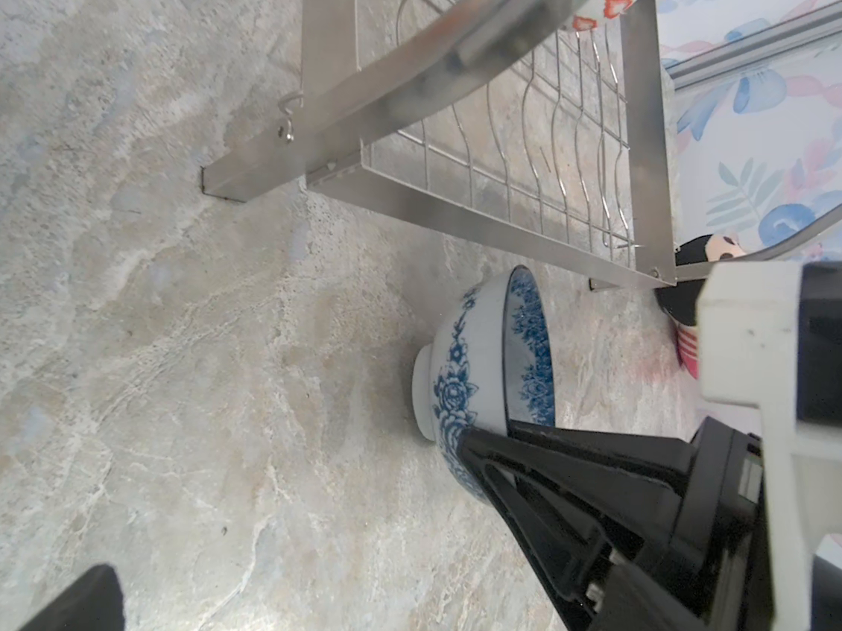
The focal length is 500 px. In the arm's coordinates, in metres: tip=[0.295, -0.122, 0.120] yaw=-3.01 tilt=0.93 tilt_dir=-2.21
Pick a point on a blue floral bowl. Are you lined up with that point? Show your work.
Blue floral bowl: at (481, 380)
Going straight down, the gripper lands at: (142, 499)
Offset right in the image ≈ 0.113 m
Offset up in the image ≈ 0.038 m
Image right, in the arm's axes = (cos(yaw), sin(yaw)) = (cos(-3.01), sin(-3.01)) = (-0.991, -0.131)
Image up, in the arm's axes = (-sin(yaw), cos(yaw)) = (0.131, -0.991)
Move = offset right * image right + offset up * image up = 0.113 * (-0.991, -0.131) + 0.038 * (0.131, -0.991) = (-0.107, -0.052) m
Goal = tip + move = (0.295, -0.122) + (-0.107, -0.052) = (0.188, -0.174) m
Length of the move = sqrt((-0.107)^2 + (-0.052)^2) = 0.119 m
Lined up (within 0.02 m)? 0.119 >= 0.02, so no
